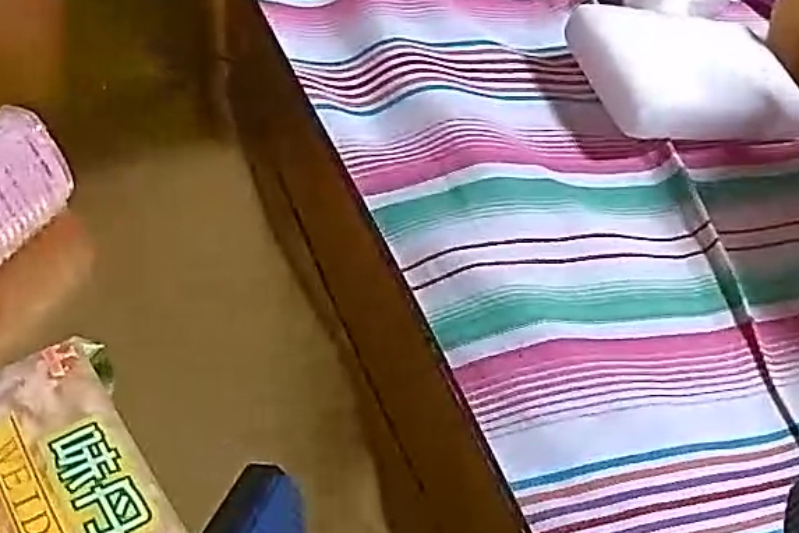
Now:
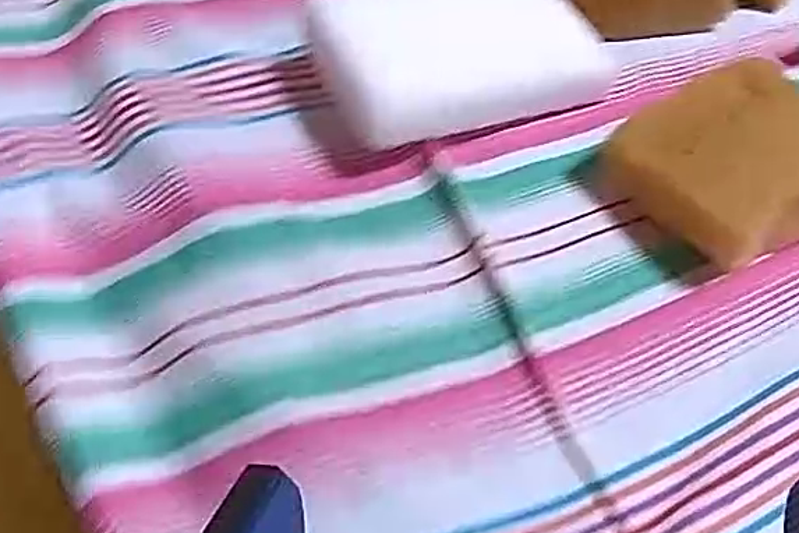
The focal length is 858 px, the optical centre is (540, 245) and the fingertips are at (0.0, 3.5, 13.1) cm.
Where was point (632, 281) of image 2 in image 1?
out of view
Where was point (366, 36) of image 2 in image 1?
[624, 44]
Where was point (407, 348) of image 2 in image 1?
[647, 299]
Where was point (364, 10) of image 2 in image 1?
[621, 22]
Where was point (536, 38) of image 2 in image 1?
[755, 77]
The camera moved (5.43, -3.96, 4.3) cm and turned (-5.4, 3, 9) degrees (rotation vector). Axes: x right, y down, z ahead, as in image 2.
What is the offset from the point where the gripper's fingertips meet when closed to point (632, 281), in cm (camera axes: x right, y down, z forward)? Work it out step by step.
Match in image 1: out of view, so can't triangulate
Estimated depth ≈ 24.9 cm
Right of the camera = (x - centre x) · depth / focal length = (632 - 540) · 24.9 / 858 = 2.7 cm
Down from the camera = (y - centre y) · depth / focal length = (281 - 245) · 24.9 / 858 = 1.0 cm
From the fingertips = (right, down, depth) - fingertips = (2.7, 1.0, 24.9) - (0.0, 3.5, 13.1) = (2.7, -2.5, 11.8) cm
Between the fingers? no
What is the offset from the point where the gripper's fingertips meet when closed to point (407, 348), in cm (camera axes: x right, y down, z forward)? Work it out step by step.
Match in image 1: (647, 299)
Lens distortion: small
With the camera's turn undone = (647, 299) rotated by (5.4, -3, -9) degrees = (602, 205)
Disparity in x = 602 - 407 = 195 px
Pixels from centre = 602 - 540 = 62 px
Depth = (focal length · move right - pixels from centre · move ahead) / disparity = (858 · 5.43 - 62 · 4.3) / 195 = (4658.94 - 266.6) / 195 = 4392.34 / 195 = 22.5 cm
Right of the camera = (x - centre x) · depth / focal length = (407 - 540) · 22.5 / 858 = -3.5 cm
Down from the camera = (y - centre y) · depth / focal length = (348 - 245) · 22.5 / 858 = 2.7 cm
From the fingertips = (right, down, depth) - fingertips = (-3.5, 2.7, 22.5) - (0.0, 3.5, 13.1) = (-3.5, -0.8, 9.4) cm
Between the fingers? no
